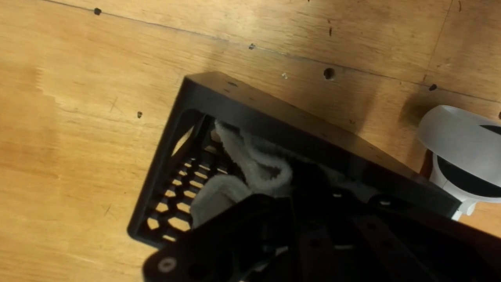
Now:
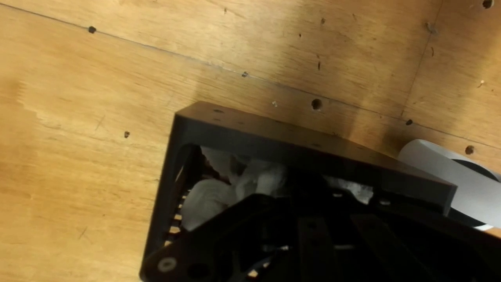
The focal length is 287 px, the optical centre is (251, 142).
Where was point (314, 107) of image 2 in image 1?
[327, 77]
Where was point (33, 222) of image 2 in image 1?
[63, 201]
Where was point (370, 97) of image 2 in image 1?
[387, 62]
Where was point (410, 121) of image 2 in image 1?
[434, 86]
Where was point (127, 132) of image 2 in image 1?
[139, 112]
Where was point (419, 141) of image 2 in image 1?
[443, 107]
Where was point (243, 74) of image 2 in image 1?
[250, 46]
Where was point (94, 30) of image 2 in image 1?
[99, 12]
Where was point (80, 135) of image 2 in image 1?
[97, 117]
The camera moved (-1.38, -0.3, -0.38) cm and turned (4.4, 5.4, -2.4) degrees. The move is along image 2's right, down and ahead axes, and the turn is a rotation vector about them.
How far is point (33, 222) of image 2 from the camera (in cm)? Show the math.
In image 1: (63, 201)
Lens distortion: small
Corrected for the turn = (63, 201) rotated by (-4.4, -5.4, 2.4) degrees = (14, 220)
Parallax in x = 14 − 33 = -19 px
Pixels from centre = 14 − 251 = -237 px
Depth = (focal length × move right − pixels from centre × move ahead) ÷ parallax = (287 × (-1.38) − (-237) × (-0.38)) ÷ (-19) = (-396.06 − 90.06) ÷ (-19) = -486.12 ÷ (-19) = 25.6 cm
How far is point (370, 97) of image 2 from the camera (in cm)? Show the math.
In image 1: (387, 62)
Lens distortion: small
Corrected for the turn = (387, 62) rotated by (-4.4, -5.4, 2.4) degrees = (356, 93)
Parallax in x = 356 − 370 = -14 px
Pixels from centre = 356 − 251 = 105 px
Depth = (focal length × move right − pixels from centre × move ahead) ÷ parallax = (287 × (-1.38) − 105 × (-0.38)) ÷ (-14) = (-396.06 − (-39.9)) ÷ (-14) = -356.16 ÷ (-14) = 25.4 cm
